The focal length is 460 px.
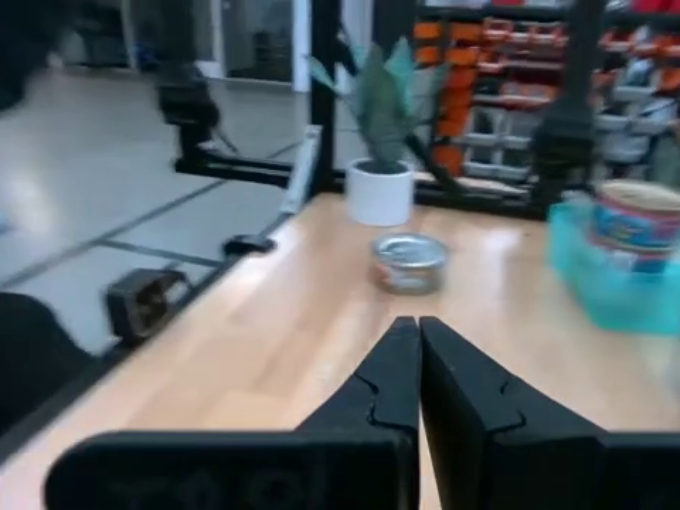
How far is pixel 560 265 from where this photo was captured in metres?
0.522

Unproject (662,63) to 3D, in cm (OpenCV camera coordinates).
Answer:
(146.9, -87.6, 197.2)

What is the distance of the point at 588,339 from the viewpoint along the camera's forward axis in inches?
16.14

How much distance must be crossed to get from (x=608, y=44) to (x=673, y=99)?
1.285 feet

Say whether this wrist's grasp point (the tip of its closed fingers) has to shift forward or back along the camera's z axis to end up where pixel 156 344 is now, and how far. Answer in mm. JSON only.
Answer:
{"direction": "forward", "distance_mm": 285}

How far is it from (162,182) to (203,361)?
3.219 m

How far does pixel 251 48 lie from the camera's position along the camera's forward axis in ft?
16.967

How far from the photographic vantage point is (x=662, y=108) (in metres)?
1.984

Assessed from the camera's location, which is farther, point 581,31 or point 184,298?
point 581,31

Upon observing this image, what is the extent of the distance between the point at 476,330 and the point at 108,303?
0.318m

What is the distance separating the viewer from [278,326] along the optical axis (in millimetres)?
422

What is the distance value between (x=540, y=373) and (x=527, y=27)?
91.98 inches

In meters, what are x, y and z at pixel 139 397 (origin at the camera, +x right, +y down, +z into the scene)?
(-0.144, 0.103, 0.336)

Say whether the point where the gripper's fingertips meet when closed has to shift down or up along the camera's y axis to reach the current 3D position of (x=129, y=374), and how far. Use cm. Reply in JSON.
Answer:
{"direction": "down", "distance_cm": 7.2}

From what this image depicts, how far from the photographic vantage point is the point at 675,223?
397 mm

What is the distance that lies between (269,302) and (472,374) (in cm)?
39.6

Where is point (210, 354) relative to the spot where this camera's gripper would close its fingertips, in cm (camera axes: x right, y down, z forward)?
(-12.4, 6.3, 27.4)

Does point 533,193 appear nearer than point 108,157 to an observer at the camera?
Yes

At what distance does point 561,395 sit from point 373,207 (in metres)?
0.360

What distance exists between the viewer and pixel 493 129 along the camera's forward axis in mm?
2305

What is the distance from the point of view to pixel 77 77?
5847 mm

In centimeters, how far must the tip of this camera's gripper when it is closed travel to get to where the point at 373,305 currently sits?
35.2

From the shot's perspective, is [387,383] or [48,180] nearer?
[387,383]

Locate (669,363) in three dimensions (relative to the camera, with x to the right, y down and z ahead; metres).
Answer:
(0.289, 0.095, 0.378)

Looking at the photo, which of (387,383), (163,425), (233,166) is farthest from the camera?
(233,166)

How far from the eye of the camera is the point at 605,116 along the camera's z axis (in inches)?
82.40

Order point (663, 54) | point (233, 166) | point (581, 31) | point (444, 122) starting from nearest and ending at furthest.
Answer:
point (581, 31), point (233, 166), point (663, 54), point (444, 122)
